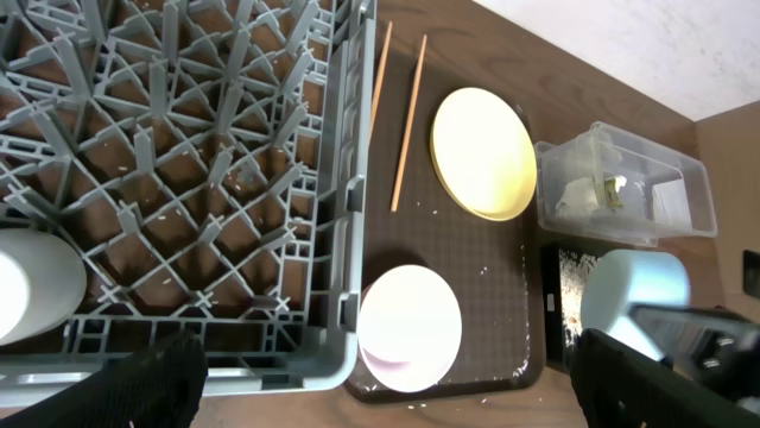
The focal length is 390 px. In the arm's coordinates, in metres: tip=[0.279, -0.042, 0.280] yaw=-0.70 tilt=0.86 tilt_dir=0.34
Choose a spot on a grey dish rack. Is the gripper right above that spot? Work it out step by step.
Grey dish rack: pixel (185, 105)
Going straight down, the gripper lands at: (218, 324)
Offset right in the image ~ -0.048 m
Offset up in the image ~ 0.192 m
Image right, in the arm's axes = (cos(yaw), sin(yaw)) = (cos(-0.70), sin(-0.70)) = (0.765, -0.644)
Image up, in the arm's axes = (-sin(yaw), cos(yaw)) = (0.644, 0.765)
Move = offset right * image right + offset up * image up = -0.048 * (0.765, -0.644) + 0.192 * (0.644, 0.765) = (0.087, 0.178) m
Target = tip + move = (0.279, -0.042) + (0.087, 0.178) = (0.366, 0.136) m
Distance to move = sqrt(0.087**2 + 0.178**2) = 0.198 m
Lined up (within 0.02 m)? 0.198 >= 0.02, so no
